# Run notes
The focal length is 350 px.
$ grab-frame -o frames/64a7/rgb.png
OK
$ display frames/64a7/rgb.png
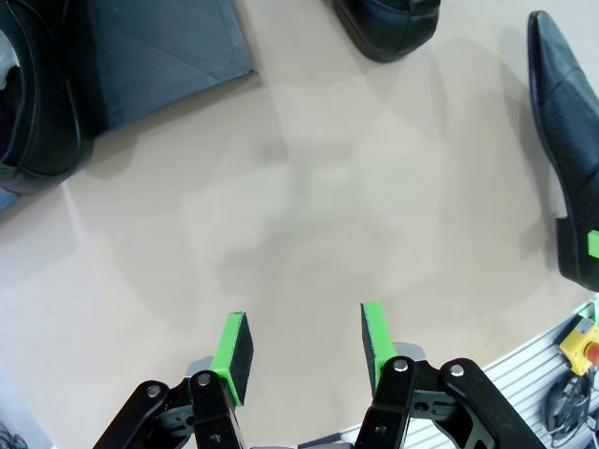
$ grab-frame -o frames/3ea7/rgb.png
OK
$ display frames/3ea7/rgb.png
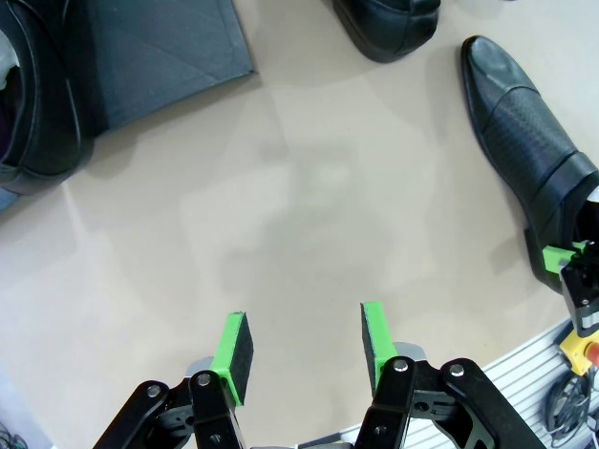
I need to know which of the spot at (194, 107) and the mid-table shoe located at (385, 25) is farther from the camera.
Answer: the spot at (194, 107)
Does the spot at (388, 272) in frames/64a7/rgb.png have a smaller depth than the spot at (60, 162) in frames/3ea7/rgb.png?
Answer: no
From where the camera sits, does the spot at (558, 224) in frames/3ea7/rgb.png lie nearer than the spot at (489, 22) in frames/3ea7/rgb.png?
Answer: yes
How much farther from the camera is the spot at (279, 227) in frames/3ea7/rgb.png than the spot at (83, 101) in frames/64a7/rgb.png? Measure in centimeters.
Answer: 9.3 cm
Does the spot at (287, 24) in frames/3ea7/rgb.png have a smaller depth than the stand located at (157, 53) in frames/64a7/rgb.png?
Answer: no
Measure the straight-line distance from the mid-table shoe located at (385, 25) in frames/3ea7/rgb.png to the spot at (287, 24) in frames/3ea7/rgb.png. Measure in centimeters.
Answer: 10.5 cm
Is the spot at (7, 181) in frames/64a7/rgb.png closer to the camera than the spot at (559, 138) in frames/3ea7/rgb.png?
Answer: yes
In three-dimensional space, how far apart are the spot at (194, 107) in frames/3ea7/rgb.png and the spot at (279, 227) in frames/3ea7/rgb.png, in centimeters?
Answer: 13.5 cm
